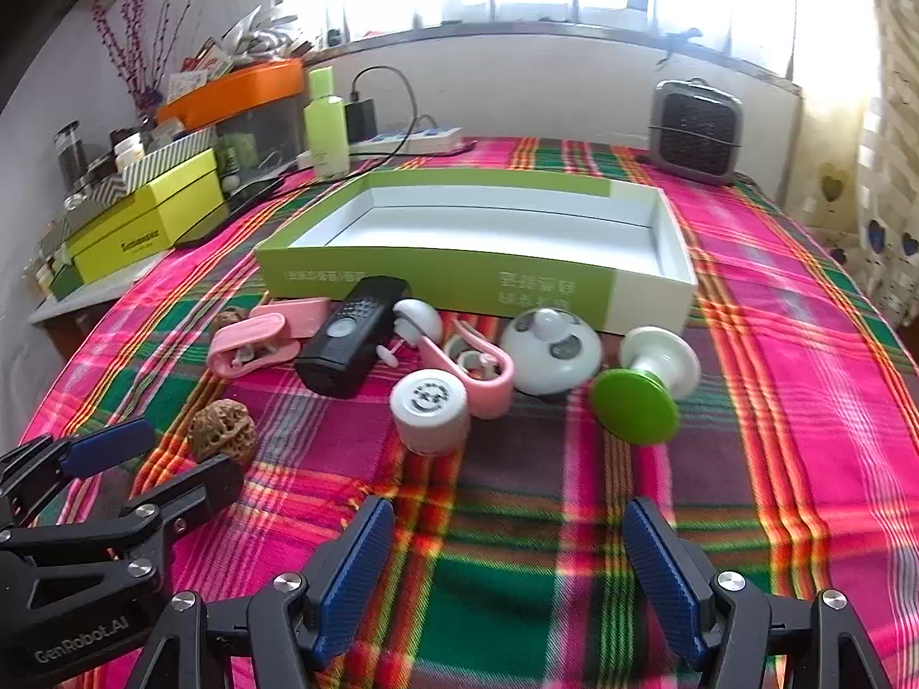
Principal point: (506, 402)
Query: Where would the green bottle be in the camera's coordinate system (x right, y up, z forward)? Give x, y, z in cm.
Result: (-21.4, 34.7, 33.5)
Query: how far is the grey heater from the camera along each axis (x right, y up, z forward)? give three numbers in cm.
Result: (23.3, 34.1, 33.9)
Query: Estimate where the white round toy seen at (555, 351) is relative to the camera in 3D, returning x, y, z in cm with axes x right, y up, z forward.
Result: (2.0, 2.0, 14.9)
